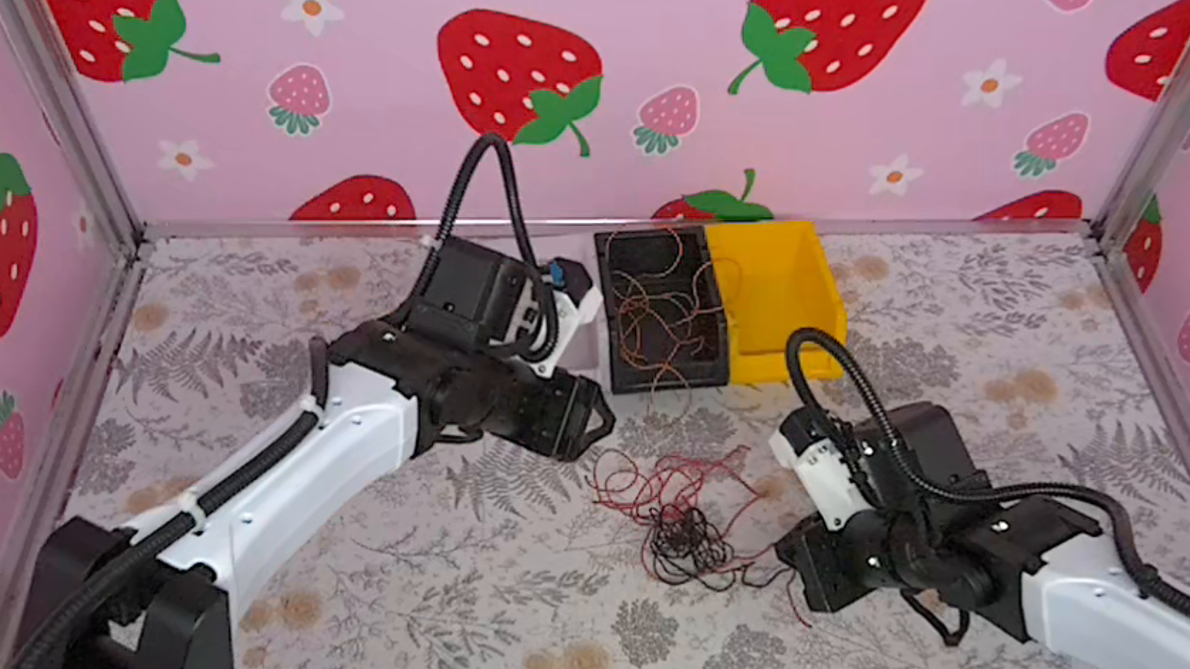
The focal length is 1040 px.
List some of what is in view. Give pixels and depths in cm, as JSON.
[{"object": "black plastic storage bin", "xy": [690, 298], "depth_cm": 109.8}]
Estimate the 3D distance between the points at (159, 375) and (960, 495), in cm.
81.3
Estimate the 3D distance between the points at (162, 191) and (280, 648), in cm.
58.3
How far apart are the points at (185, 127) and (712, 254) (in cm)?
60.0
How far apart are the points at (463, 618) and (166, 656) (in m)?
0.50
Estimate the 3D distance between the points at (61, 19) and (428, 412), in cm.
70.0
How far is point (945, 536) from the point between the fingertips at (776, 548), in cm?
22.0
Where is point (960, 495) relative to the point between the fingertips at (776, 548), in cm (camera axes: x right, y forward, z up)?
8.1, -19.6, 7.7
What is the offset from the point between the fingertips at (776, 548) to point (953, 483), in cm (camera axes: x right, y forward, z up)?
7.6, -19.6, 8.4
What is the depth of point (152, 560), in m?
0.48
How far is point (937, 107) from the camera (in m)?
1.15
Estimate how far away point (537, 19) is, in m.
1.06
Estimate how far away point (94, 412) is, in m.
1.08
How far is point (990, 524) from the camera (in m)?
0.64
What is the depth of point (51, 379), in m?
1.13
